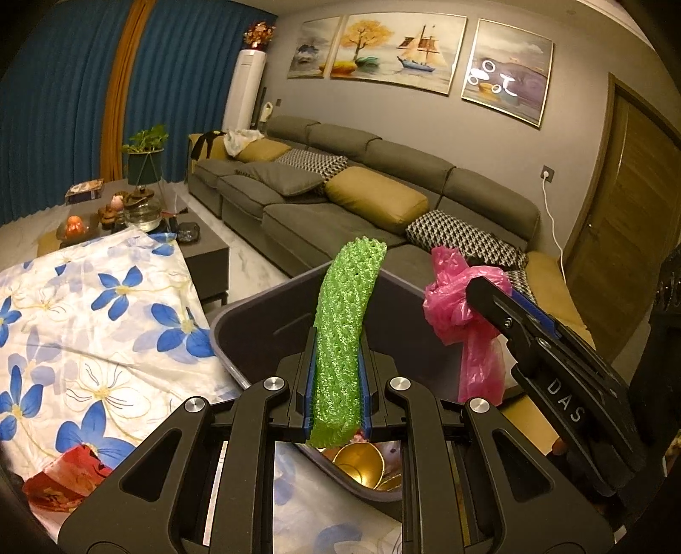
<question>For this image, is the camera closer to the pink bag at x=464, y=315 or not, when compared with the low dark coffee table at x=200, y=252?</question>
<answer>Yes.</answer>
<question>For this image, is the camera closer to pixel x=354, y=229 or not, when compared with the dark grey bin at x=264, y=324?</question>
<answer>No.</answer>
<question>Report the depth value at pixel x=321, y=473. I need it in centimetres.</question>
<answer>About 16.1 cm.</answer>
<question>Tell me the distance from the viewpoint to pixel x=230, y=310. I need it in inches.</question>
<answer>Somewhere near 9.3 in.</answer>
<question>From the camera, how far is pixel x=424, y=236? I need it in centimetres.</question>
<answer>I'd estimate 132.1 cm.</answer>
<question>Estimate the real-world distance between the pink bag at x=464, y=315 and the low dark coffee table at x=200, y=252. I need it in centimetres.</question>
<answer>Straight line: 86.5 cm.</answer>
